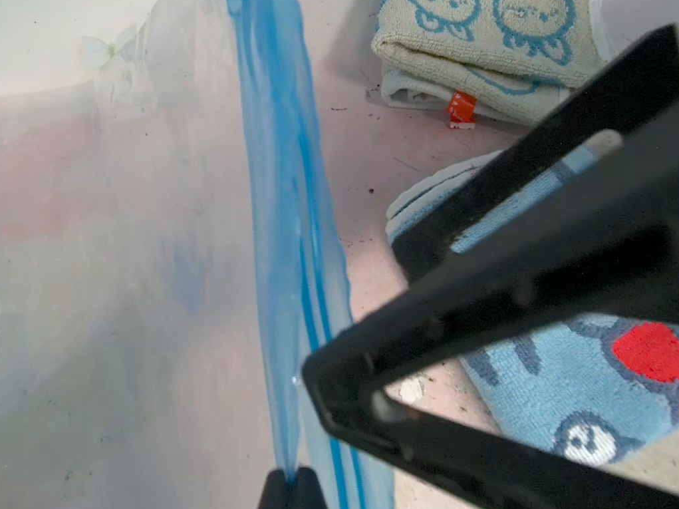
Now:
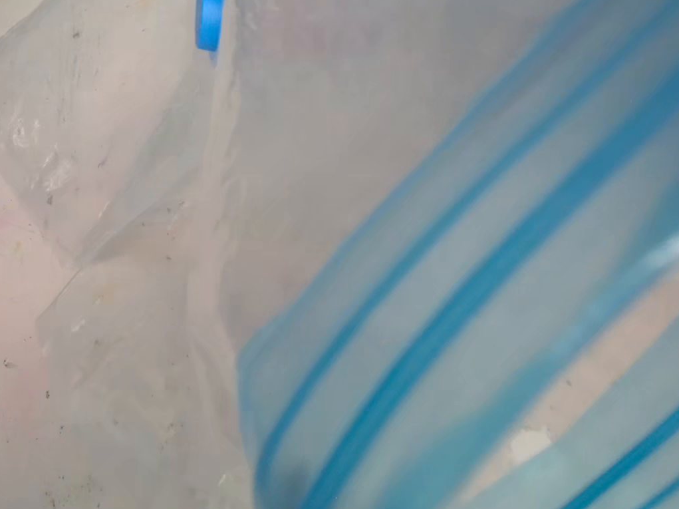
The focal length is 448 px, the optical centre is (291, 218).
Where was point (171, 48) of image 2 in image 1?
out of view
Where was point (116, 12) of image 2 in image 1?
out of view
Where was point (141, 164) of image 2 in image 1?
out of view
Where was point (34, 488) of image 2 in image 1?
out of view
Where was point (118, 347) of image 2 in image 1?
out of view
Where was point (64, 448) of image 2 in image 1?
out of view
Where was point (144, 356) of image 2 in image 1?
out of view
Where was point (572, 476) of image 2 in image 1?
out of view
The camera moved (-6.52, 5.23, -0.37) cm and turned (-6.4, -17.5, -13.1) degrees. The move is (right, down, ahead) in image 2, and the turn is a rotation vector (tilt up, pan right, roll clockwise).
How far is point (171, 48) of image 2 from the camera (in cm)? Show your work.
In image 1: out of view, so can't triangulate
Depth by eye ≈ 31.9 cm
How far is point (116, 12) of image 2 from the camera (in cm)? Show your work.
In image 1: out of view, so can't triangulate
Depth by eye ≈ 34.7 cm
